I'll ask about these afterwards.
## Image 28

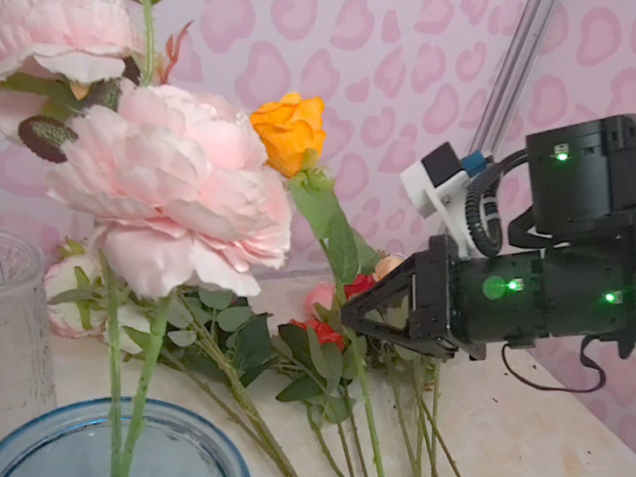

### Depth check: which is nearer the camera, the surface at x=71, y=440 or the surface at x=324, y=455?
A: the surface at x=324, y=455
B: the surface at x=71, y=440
B

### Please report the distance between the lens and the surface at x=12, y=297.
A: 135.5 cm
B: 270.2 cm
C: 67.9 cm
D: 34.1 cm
D

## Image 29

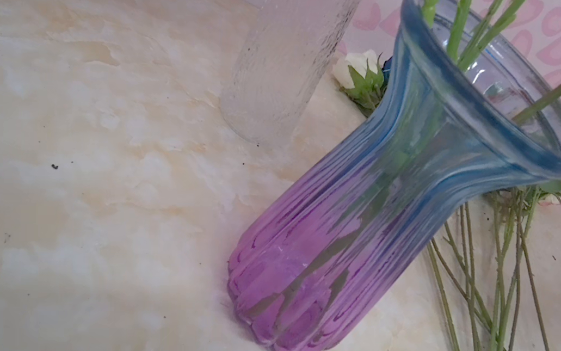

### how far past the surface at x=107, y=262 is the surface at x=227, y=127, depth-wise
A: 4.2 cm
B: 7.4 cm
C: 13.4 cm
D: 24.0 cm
C

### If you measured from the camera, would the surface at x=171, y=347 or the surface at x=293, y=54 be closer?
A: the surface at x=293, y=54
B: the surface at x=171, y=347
B

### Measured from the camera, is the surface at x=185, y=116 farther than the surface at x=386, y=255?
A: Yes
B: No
A

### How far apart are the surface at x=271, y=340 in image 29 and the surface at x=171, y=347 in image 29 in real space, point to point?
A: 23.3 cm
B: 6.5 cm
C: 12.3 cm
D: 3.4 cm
B

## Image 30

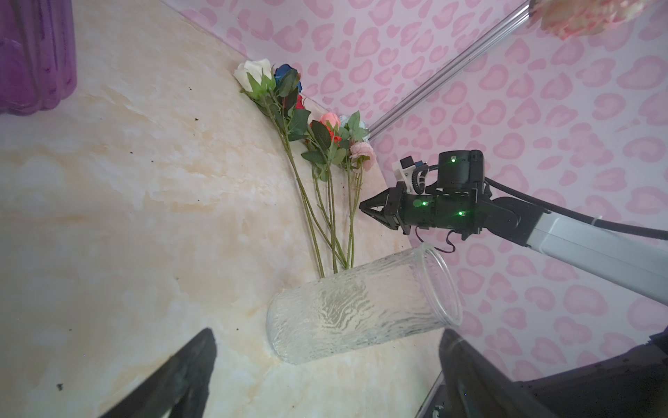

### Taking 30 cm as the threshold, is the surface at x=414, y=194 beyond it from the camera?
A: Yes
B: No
A

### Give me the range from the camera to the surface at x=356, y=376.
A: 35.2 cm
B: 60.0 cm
A

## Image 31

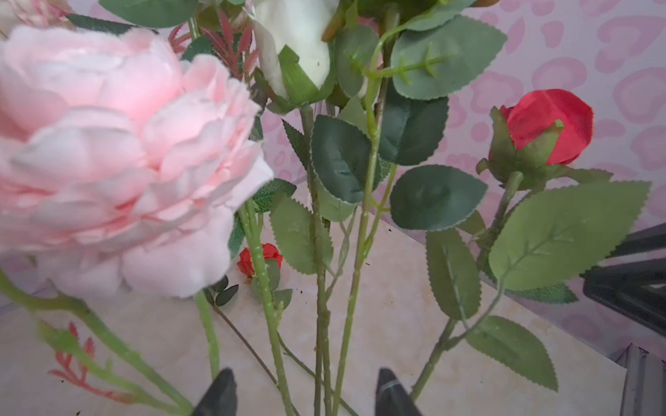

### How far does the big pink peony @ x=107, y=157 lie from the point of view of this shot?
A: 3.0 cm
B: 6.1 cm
B

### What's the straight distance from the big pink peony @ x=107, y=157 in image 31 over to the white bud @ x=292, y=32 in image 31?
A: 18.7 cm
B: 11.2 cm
B

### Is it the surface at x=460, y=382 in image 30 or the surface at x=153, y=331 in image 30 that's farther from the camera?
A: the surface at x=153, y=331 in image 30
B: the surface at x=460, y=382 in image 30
A

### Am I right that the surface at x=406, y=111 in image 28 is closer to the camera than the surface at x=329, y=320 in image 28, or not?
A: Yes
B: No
B

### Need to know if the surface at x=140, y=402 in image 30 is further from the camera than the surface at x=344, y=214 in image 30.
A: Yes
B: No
B

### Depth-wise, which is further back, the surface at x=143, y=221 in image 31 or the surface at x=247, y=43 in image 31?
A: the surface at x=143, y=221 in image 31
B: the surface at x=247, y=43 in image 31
B

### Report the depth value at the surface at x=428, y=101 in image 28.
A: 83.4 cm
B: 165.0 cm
A

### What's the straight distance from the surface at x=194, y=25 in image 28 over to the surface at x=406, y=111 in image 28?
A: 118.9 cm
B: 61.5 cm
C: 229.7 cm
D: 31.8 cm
D

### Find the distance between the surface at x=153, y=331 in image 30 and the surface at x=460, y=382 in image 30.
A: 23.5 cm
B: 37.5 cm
A

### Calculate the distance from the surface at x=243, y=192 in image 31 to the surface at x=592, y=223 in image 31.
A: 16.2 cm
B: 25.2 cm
A

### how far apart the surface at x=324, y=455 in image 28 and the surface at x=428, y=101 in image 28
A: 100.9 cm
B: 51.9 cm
B

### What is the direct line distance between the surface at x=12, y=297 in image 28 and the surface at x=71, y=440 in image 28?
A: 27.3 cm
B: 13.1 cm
B

